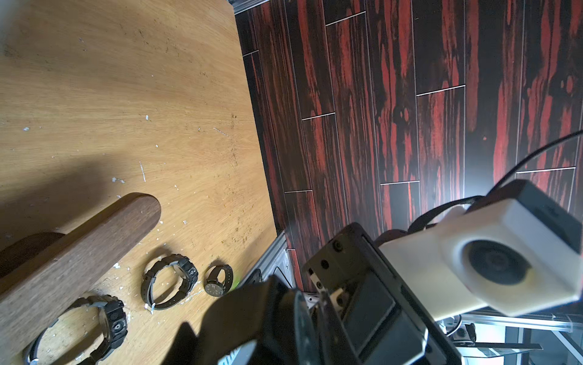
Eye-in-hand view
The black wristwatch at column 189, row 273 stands 48 millimeters high.
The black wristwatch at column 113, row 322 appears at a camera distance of 242 millimeters.
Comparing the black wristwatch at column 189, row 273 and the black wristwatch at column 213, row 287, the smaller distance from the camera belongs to the black wristwatch at column 189, row 273.
